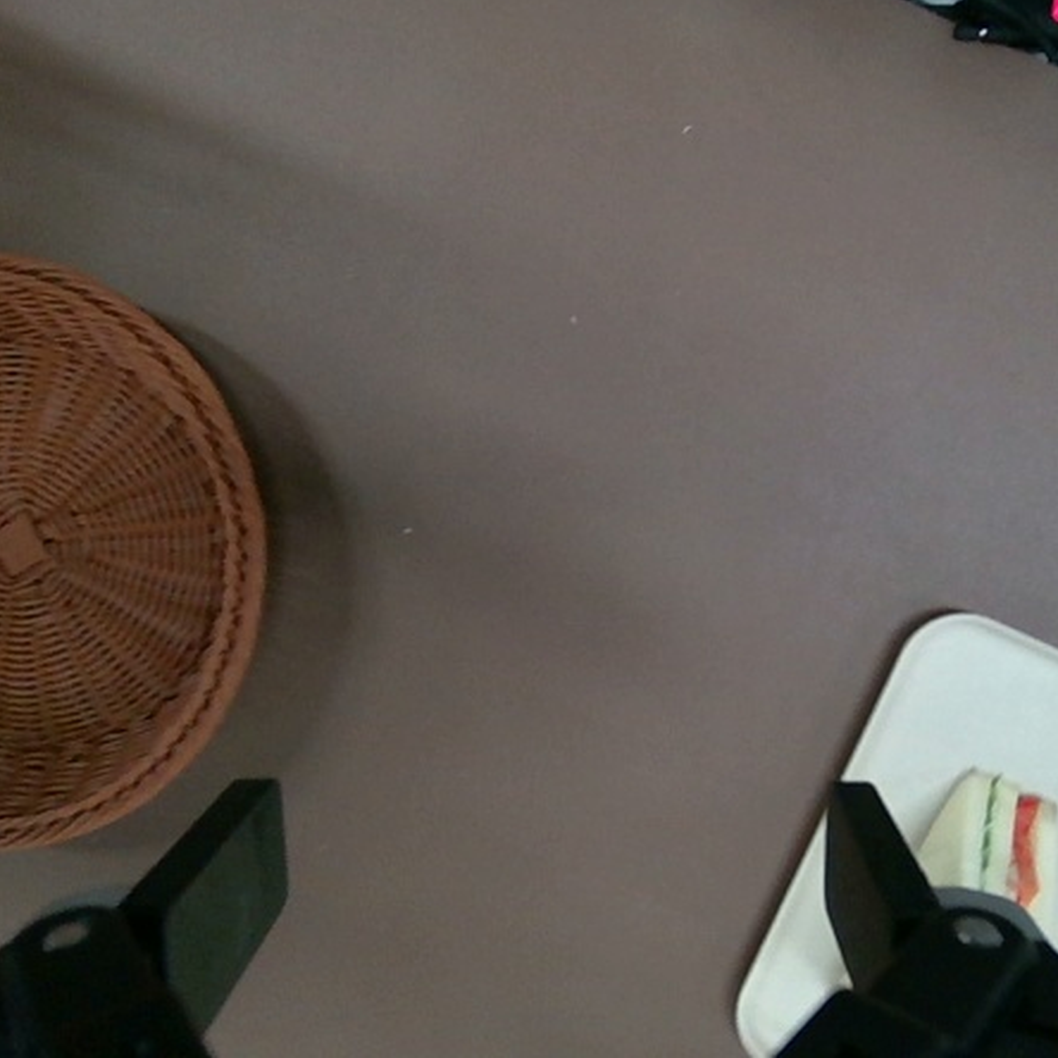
With the gripper opened to 4 centimeters, will the sandwich fit between the fingers? (Y/N)
=> N
